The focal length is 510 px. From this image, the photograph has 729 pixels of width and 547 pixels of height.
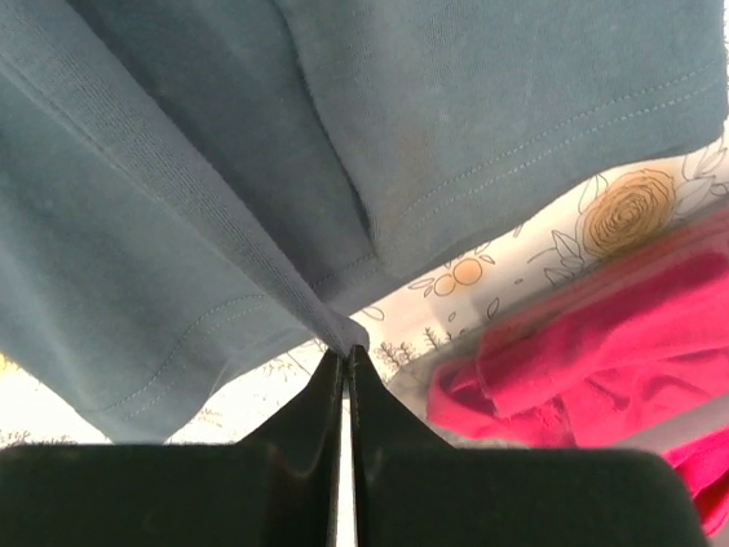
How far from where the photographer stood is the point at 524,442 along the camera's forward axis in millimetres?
211

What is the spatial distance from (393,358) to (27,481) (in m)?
0.184

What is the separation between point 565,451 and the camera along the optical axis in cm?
3.4

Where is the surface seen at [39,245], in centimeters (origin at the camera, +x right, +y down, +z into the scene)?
(-9.0, -0.8, 13.8)

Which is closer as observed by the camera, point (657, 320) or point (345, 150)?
point (345, 150)

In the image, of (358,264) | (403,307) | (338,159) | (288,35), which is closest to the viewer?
(288,35)

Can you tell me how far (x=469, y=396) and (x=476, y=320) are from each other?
1.24 inches

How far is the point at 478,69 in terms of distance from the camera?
0.147 meters

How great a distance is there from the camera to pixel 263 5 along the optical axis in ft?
0.410

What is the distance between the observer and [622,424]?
0.208 meters

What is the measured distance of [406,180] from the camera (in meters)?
0.153

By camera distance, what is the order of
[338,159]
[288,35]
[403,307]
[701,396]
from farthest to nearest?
[701,396] → [403,307] → [338,159] → [288,35]

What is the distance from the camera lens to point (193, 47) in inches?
4.97

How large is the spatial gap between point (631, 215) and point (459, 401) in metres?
0.098

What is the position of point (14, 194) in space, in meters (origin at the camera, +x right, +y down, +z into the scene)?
(-0.093, -0.021, 0.131)

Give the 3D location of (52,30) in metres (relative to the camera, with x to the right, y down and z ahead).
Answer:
(-0.069, -0.053, 0.110)

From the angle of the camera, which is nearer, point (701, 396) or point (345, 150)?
point (345, 150)

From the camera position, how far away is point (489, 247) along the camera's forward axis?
190 millimetres

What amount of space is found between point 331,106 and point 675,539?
4.87 inches

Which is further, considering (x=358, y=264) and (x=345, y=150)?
(x=358, y=264)

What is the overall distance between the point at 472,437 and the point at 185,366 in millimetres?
123

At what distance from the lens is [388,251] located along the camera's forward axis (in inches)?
6.43

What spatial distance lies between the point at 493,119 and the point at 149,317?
12.4 cm
